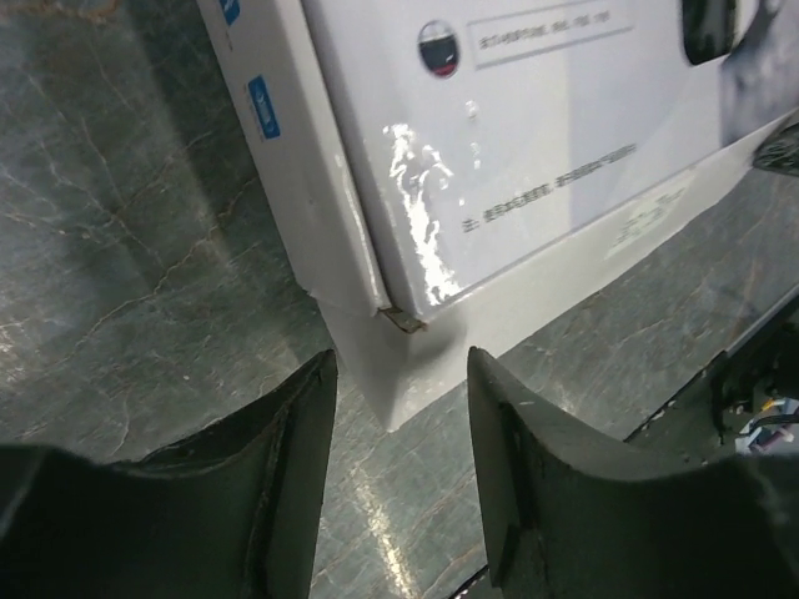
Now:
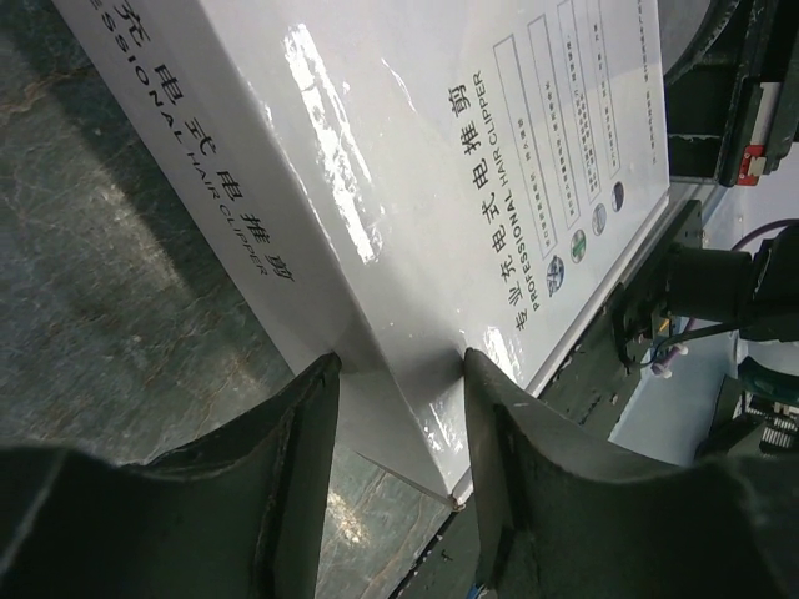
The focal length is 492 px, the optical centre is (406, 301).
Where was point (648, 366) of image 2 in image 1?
[745, 439]
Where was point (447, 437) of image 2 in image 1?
hidden
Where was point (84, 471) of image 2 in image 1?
on the gripper
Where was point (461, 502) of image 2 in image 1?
hidden
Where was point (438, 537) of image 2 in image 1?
hidden
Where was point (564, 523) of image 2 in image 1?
on the gripper
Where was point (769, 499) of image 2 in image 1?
on the gripper
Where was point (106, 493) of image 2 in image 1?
on the gripper
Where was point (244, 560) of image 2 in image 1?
on the gripper
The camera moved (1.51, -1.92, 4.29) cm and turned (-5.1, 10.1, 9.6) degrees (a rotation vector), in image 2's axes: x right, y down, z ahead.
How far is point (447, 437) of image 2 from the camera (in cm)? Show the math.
Same point in image 1: hidden, so can't triangulate
Estimated depth ≈ 14.7 cm
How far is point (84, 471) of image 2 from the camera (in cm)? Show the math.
Same point in image 1: it moves with the camera, so can't triangulate
Estimated depth ≈ 3.6 cm
